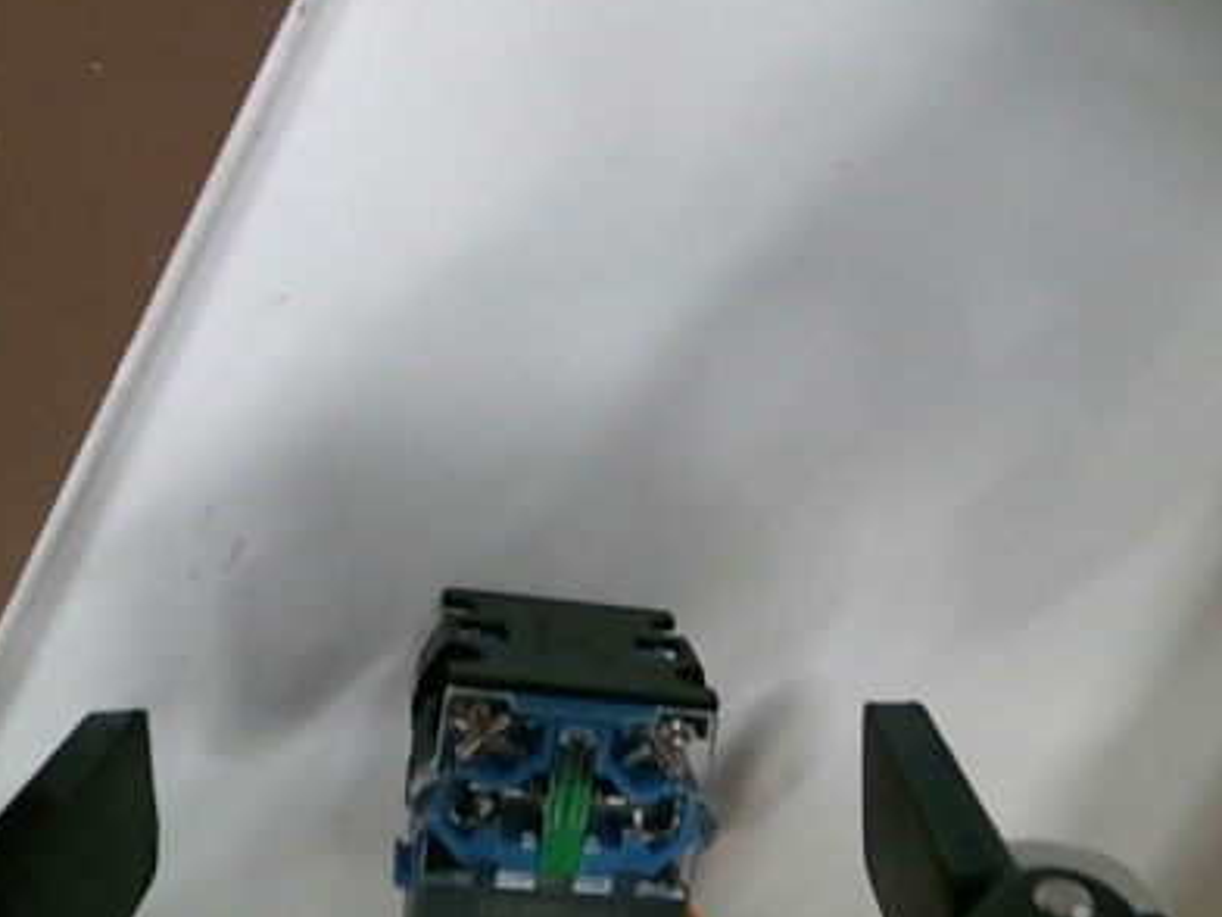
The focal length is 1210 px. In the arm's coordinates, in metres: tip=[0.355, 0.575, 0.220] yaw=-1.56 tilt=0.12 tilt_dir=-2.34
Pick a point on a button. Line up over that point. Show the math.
Button: pixel (562, 831)
Going straight down, the gripper lands at: (508, 724)
Error right in the picture: about 0.005 m
Error up in the picture: about -0.001 m
Picture right, in the arm's axes = (cos(yaw), sin(yaw)) = (cos(-1.56), sin(-1.56)) = (0.011, -1.000)
Picture up, in the arm's axes = (-sin(yaw), cos(yaw)) = (1.000, 0.011)
Move = error right * picture right + error up * picture up = 0.005 * (0.011, -1.000) + (-0.001) * (1.000, 0.011) = (-0.001, -0.005) m
Target = tip + move = (0.355, 0.575) + (-0.001, -0.005) = (0.354, 0.570) m
Length of the move = sqrt((-0.001)^2 + (-0.005)^2) = 0.005 m
Lined up before moving (within 0.02 m)? 0.005 < 0.02, so yes
